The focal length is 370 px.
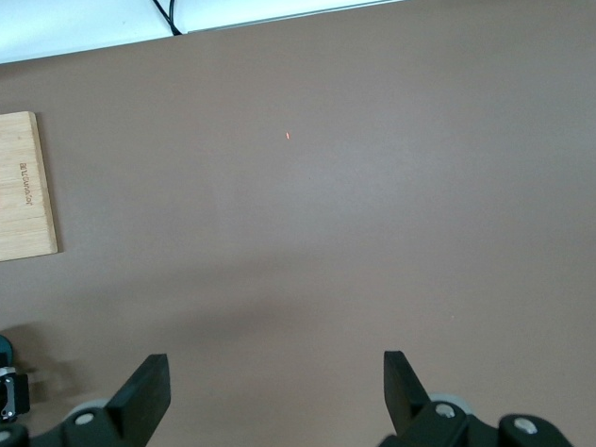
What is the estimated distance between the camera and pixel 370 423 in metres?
0.620

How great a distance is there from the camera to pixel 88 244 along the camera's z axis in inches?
24.33

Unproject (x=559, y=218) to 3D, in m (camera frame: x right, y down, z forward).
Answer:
(0.440, -0.009, 0.604)

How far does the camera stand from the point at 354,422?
62.0 cm

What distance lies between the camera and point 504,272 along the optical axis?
23.95 inches

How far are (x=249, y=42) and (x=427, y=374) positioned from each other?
0.634 m

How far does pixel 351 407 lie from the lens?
61.9cm

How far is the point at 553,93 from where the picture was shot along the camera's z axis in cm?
59.8

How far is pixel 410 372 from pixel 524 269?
1.933 feet

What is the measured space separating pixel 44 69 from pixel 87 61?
0.072m

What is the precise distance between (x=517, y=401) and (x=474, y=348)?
119mm

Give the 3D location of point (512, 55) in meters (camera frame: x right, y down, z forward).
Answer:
(0.355, -0.279, 0.597)

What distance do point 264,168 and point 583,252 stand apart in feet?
1.821

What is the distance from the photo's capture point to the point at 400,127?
0.604 meters

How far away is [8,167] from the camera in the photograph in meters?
0.597

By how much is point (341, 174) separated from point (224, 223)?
0.211 m

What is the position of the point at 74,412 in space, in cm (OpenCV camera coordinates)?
(-6.5, 5.5, 10.5)

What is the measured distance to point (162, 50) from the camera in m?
0.607
